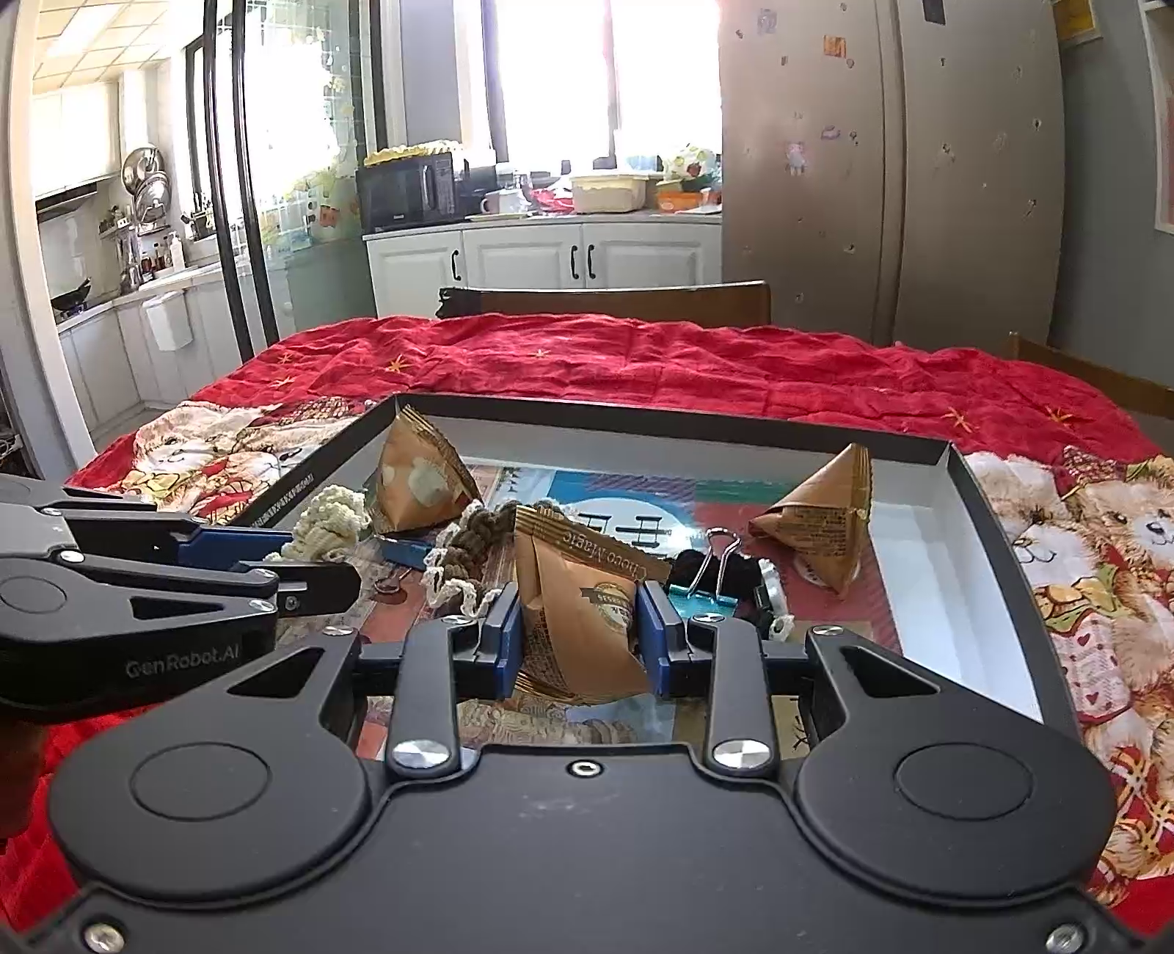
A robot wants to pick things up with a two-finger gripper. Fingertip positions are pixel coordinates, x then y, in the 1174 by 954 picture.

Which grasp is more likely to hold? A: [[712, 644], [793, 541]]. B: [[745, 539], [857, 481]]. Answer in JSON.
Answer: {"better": "B", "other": "misses"}

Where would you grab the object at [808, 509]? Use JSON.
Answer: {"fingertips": [[745, 513], [892, 520]]}

